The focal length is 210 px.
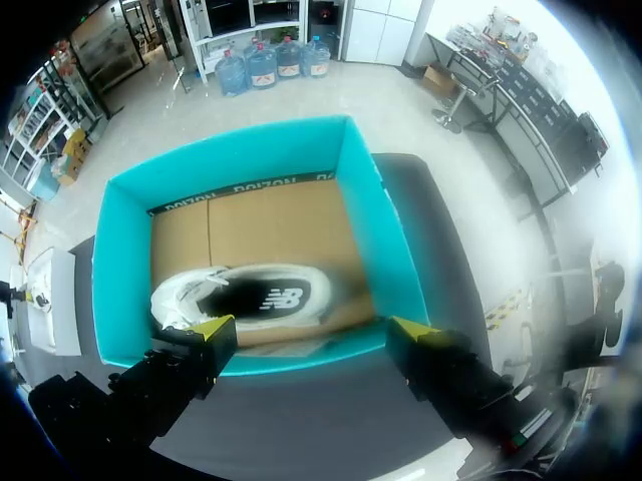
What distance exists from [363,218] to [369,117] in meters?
1.666

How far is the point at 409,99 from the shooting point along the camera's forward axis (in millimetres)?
1709

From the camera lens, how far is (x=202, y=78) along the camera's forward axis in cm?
164.8

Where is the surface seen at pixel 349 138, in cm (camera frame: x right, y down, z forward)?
(5.1, -14.9, 27.5)

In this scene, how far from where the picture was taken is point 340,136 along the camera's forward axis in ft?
0.959

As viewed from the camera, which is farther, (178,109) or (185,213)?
(178,109)

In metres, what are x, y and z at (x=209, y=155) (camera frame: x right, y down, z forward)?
(-0.154, -0.128, 0.264)

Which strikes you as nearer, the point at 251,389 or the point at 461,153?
the point at 251,389

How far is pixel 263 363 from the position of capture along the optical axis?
179 millimetres

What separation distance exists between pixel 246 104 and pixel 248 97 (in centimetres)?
12.2

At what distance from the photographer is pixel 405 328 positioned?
87mm

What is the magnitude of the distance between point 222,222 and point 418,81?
298.8 cm

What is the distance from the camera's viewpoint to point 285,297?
0.288 m

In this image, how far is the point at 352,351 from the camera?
0.175 m

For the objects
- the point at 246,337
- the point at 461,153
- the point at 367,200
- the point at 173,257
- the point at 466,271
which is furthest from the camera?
the point at 461,153

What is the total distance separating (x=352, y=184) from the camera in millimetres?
312

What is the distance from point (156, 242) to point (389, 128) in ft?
5.867

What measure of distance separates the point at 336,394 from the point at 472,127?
271.1cm

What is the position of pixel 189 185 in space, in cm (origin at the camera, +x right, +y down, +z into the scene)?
(-21.7, -9.9, 31.3)

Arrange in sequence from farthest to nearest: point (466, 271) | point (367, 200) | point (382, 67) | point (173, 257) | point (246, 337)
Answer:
point (382, 67) > point (466, 271) > point (173, 257) > point (246, 337) > point (367, 200)

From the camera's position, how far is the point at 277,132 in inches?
10.27

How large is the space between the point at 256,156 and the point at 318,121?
0.108 metres

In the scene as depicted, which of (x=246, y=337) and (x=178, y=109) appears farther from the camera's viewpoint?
(x=178, y=109)
